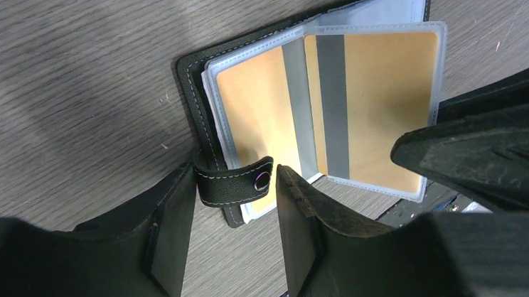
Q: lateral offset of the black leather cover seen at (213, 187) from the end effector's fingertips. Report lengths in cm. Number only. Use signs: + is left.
+0.8
